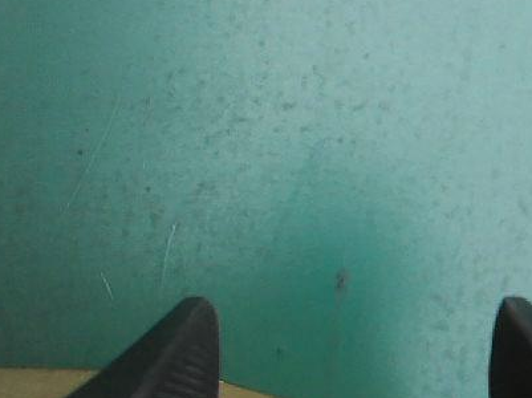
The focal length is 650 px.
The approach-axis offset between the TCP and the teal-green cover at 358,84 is 7 inches.
